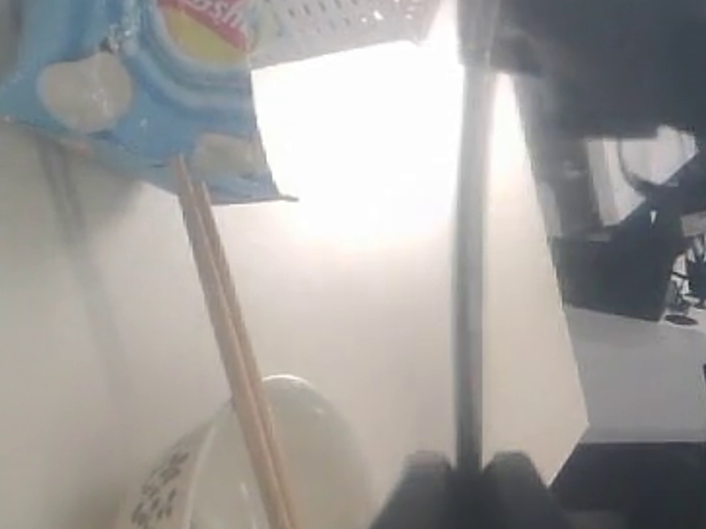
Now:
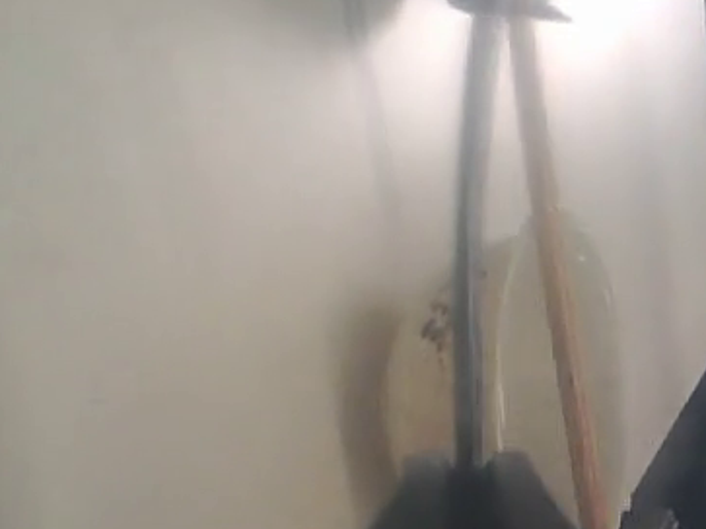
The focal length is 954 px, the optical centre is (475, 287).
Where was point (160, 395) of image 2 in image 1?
out of view
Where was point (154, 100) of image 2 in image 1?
out of view
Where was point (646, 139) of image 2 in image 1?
[456, 270]
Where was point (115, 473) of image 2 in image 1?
out of view
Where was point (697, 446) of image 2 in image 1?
out of view
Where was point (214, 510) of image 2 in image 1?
out of view
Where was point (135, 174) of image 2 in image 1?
out of view
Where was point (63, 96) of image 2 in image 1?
out of view
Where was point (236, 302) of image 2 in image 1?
out of view
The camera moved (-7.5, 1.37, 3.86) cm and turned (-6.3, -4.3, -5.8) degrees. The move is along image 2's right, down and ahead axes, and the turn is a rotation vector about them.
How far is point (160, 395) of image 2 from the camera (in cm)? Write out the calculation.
Match in image 1: out of view, so can't triangulate
Estimated depth ~ 22.0 cm
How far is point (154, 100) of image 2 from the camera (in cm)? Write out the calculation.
Match in image 1: out of view, so can't triangulate
Estimated depth ~ 22.5 cm
